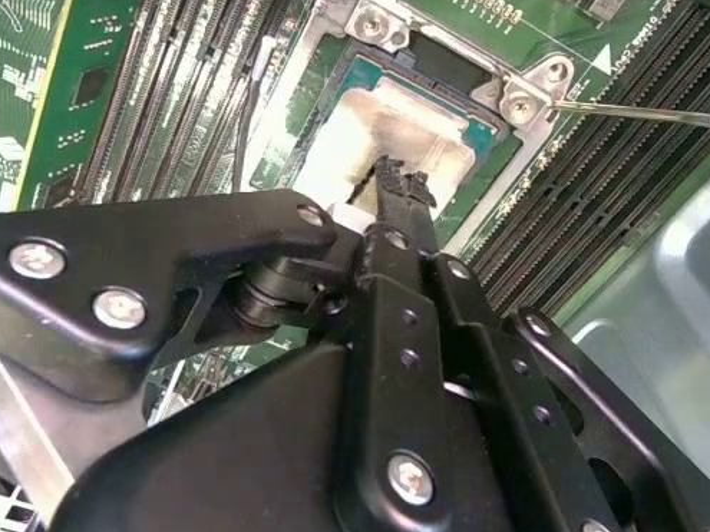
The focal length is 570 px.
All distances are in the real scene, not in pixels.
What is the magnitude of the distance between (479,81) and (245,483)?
0.415ft

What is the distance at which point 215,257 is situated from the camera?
0.090 metres

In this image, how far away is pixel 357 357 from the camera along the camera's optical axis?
3.22 inches

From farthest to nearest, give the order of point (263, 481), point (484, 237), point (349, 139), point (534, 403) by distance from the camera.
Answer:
point (484, 237) → point (349, 139) → point (534, 403) → point (263, 481)

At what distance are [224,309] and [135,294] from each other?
0.117ft

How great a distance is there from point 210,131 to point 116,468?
4.86 inches

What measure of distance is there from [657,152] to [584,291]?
54 millimetres

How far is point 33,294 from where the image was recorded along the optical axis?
64 mm

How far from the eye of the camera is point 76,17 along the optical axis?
0.117 metres

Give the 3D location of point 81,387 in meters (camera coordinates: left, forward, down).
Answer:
(0.032, 0.066, 0.014)

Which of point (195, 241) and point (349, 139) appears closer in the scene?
point (195, 241)

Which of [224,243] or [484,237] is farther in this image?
[484,237]

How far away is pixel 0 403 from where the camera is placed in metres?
0.066

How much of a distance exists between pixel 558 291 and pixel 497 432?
12.3cm

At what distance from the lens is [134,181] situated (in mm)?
171

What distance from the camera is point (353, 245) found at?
0.122 meters

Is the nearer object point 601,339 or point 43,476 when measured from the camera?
point 43,476

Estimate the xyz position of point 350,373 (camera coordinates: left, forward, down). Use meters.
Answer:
(0.001, 0.081, 0.015)

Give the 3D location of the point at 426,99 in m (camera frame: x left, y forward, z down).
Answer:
(-0.019, 0.153, -0.045)

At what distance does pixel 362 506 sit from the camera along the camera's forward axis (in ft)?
0.194

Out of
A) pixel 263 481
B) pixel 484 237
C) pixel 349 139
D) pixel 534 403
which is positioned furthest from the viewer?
pixel 484 237

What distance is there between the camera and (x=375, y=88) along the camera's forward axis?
0.492 feet

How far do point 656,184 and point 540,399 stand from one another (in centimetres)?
11.4
